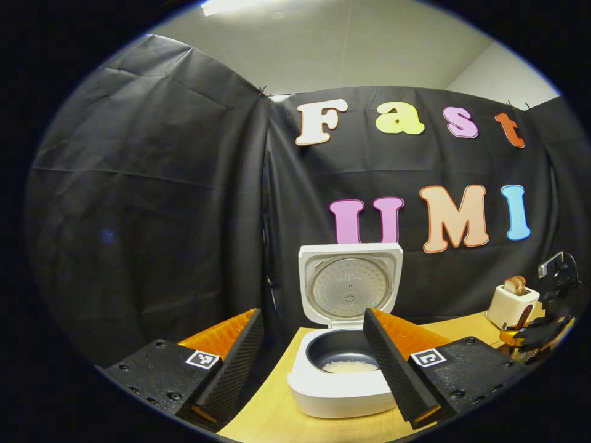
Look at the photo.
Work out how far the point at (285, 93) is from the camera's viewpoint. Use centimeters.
Somewhere near 97.1 cm.
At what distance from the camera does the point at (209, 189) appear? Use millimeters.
The point at (209, 189) sits about 600 mm away.
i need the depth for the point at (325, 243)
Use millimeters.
The depth is 837 mm.
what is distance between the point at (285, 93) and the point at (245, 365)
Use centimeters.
133.0 cm
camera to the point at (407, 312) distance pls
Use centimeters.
About 65.7 cm from the camera.
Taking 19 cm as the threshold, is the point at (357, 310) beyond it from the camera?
yes
